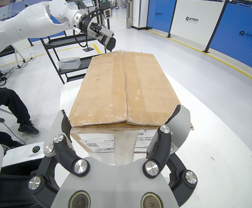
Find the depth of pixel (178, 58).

It's 218.7 centimetres away.

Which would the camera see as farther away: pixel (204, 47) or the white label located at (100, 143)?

Pixel (204, 47) is the farther one.

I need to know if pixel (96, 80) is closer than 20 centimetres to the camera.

no

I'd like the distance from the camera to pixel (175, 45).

267.1 centimetres or so.

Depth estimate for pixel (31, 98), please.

Its depth is about 136.1 centimetres.

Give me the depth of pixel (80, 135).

The camera is 19.2 centimetres from pixel (80, 135).

